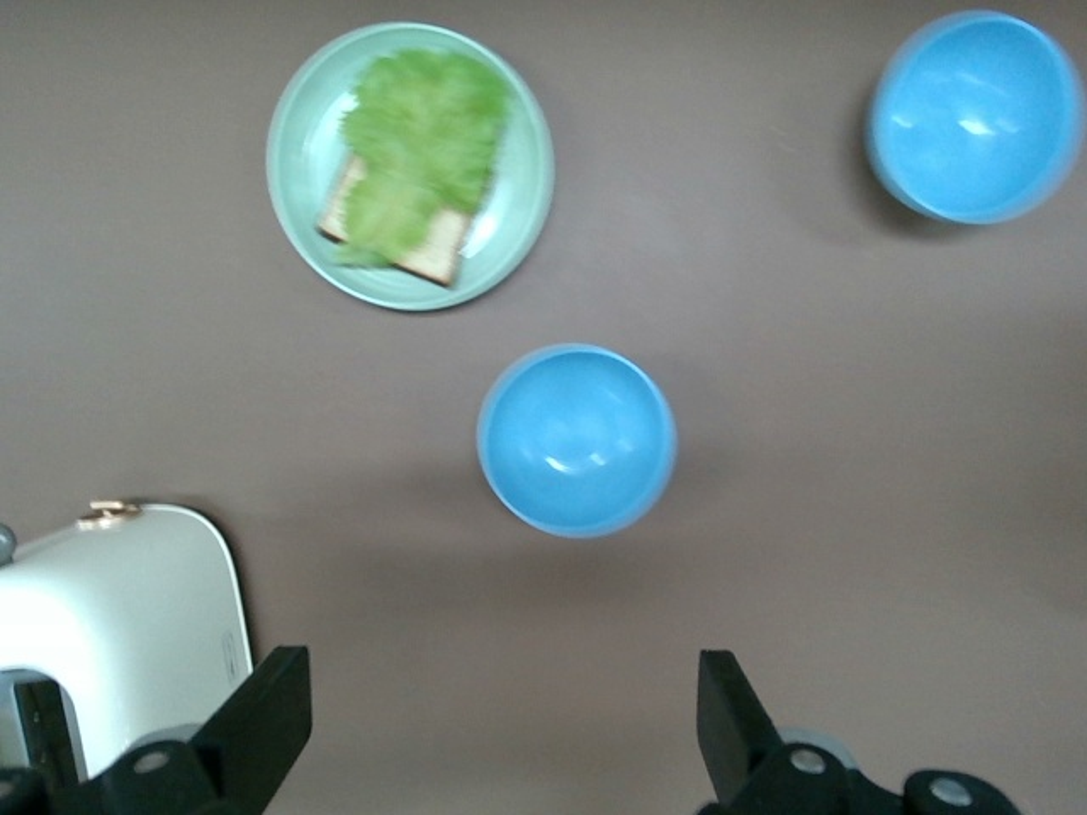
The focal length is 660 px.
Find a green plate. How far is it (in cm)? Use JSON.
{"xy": [308, 151], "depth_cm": 47.9}
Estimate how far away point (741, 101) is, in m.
0.484
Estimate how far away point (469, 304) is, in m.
0.502
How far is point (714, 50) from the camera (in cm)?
48.0
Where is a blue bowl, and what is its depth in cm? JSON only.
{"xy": [574, 437], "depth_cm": 50.6}
